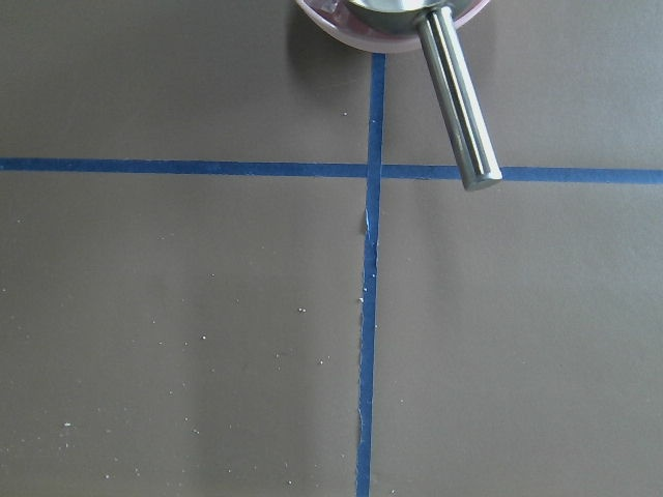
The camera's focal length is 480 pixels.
The surface at (240,286) from the surface at (334,475), distance in millimeters? Tell me briefly.

Straight line: 159 mm.

Let me know the depth of the surface at (564,379). In millimeters, please. Answer in a sentence.

The surface at (564,379) sits about 346 mm away.

What's the z-distance of the surface at (267,159) from the camera in millimeters? Tell me briefly.

Approximately 356 mm.

What distance separates the surface at (493,361) from the camera in millimeters? Answer in a sentence.

It's 349 mm away.

Could you work out the distance between the surface at (493,361) and the surface at (267,159) in millimeters? Tell me briefly.

About 222 mm.

